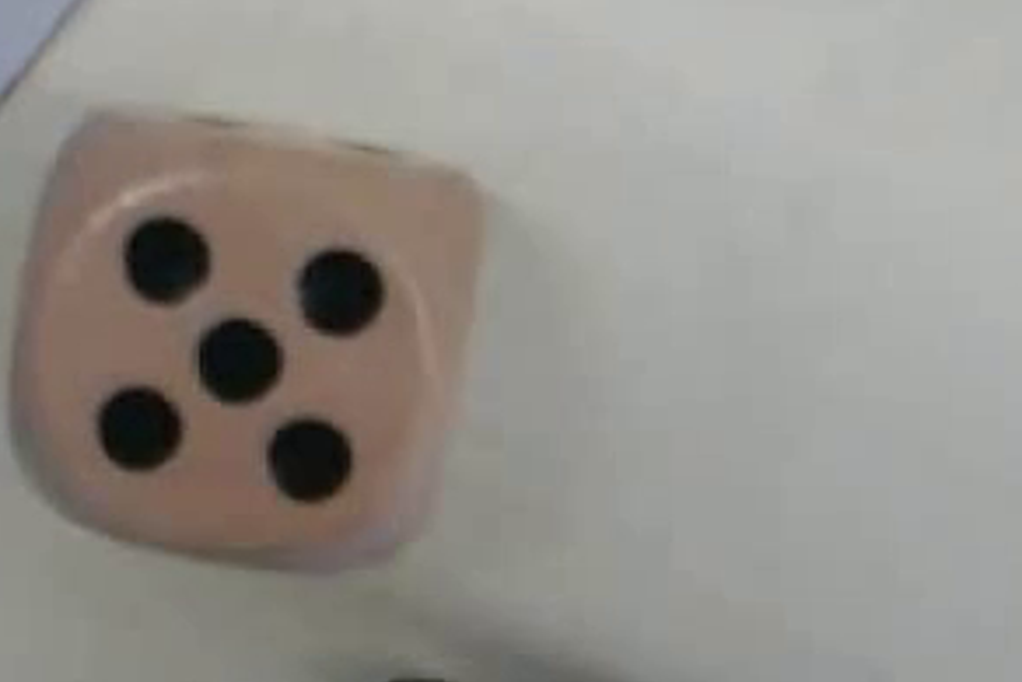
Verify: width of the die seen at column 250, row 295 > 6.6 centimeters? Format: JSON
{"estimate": false}
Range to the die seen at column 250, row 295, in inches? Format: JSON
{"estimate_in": 4.4}
